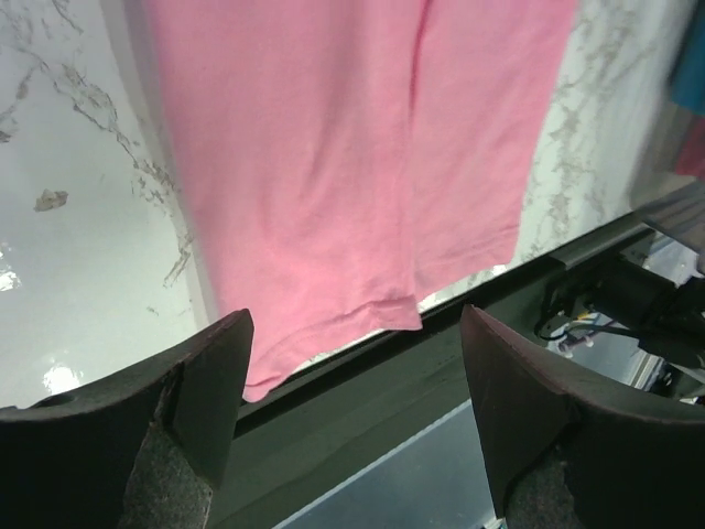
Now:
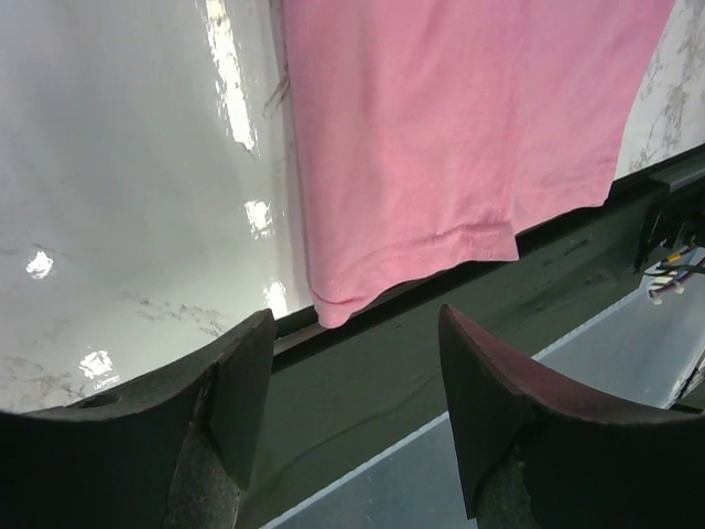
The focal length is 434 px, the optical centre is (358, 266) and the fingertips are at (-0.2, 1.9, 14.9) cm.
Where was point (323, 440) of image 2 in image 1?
[240, 508]
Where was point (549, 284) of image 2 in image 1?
[452, 359]
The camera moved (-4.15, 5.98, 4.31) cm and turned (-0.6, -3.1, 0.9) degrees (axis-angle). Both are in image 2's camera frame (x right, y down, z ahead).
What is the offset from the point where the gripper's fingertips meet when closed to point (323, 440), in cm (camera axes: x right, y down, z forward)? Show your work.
In image 1: (240, 508)
Lens distortion: small
Without the rotation = (240, 508) rotated by (0.6, 3.1, -0.9) degrees = (269, 501)
Shift in y = 501 - 440 = 61 px
Pixels from centre = 501 - 266 = 235 px
Depth = (focal length · move down - pixels from centre · move ahead) / shift = (434 · 5.98 - 235 · 4.31) / 61 = (2595.32 - 1012.85) / 61 = 1582.47 / 61 = 25.9 cm
Right of the camera = (x - centre x) · depth / focal length = (323 - 358) · 25.9 / 434 = -2.1 cm
Down from the camera = (y - centre y) · depth / focal length = (440 - 266) · 25.9 / 434 = 10.4 cm
From the fingertips = (right, down, depth) - fingertips = (-2.1, 10.4, 25.9) - (-0.2, 1.9, 14.9) = (-1.9, 8.5, 11.0) cm
Between the fingers? no
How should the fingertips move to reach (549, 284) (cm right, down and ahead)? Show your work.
In image 1: (452, 359)
Lens distortion: small
Without the rotation = (452, 359) rotated by (0.6, 3.1, -0.9) degrees = (478, 354)
Shift in x = 478 - 549 = -71 px
Pixels from centre = 478 - 358 = 120 px
Depth = (focal length · move right - pixels from centre · move ahead) / shift = (434 · (-4.15) - 120 · 4.31) / (-71) = (-1801.1 - 517.2) / (-71) = -2318.3 / (-71) = 32.7 cm
Right of the camera = (x - centre x) · depth / focal length = (549 - 358) · 32.7 / 434 = 14.4 cm
Down from the camera = (y - centre y) · depth / focal length = (284 - 266) · 32.7 / 434 = 1.4 cm
From the fingertips = (right, down, depth) - fingertips = (14.4, 1.4, 32.7) - (-0.2, 1.9, 14.9) = (14.6, -0.5, 17.8) cm
Between the fingers? no
